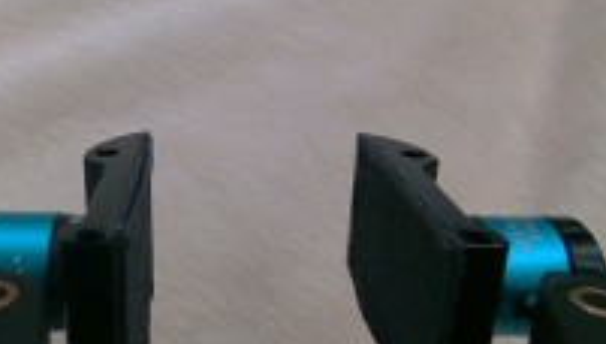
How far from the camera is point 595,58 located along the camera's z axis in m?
0.236

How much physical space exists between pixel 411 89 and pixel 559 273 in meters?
0.138

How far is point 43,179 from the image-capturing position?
0.579 ft

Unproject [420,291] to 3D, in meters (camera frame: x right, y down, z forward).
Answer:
(0.014, 0.015, 0.086)

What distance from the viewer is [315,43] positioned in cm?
22.1

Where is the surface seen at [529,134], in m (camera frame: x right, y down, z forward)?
(0.067, -0.012, 0.212)

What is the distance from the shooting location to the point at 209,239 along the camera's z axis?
175mm

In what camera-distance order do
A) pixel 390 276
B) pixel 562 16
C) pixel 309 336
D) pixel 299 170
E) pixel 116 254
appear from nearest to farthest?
pixel 116 254
pixel 390 276
pixel 309 336
pixel 299 170
pixel 562 16

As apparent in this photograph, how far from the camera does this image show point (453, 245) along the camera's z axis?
0.260ft

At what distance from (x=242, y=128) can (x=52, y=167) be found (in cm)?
5.7

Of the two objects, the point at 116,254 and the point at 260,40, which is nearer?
the point at 116,254

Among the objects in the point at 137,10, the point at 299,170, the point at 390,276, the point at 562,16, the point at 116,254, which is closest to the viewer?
the point at 116,254

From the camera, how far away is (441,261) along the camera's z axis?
0.080 metres

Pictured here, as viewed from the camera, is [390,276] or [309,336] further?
[309,336]

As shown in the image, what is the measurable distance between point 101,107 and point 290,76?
0.061 m

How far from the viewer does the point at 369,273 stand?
10.7 cm

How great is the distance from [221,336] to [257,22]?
0.361 feet

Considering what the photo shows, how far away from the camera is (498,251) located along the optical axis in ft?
0.258

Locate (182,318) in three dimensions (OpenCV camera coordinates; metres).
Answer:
(-0.030, 0.037, 0.162)

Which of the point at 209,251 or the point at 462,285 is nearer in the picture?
the point at 462,285

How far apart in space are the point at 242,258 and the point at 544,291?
106 mm

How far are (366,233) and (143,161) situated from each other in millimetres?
38

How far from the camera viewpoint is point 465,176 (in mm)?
200
